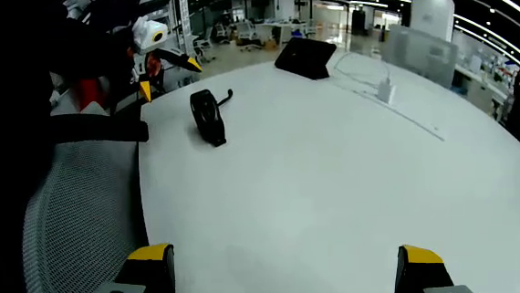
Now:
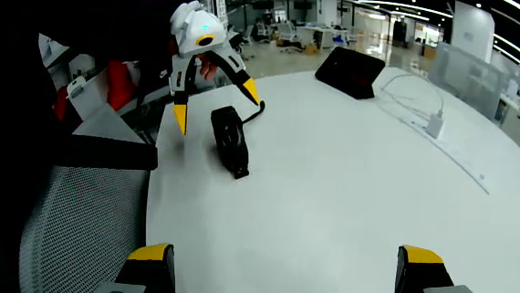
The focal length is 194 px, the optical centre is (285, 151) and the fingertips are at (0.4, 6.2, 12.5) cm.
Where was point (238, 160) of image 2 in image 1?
[216, 133]
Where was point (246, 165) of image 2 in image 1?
[223, 137]
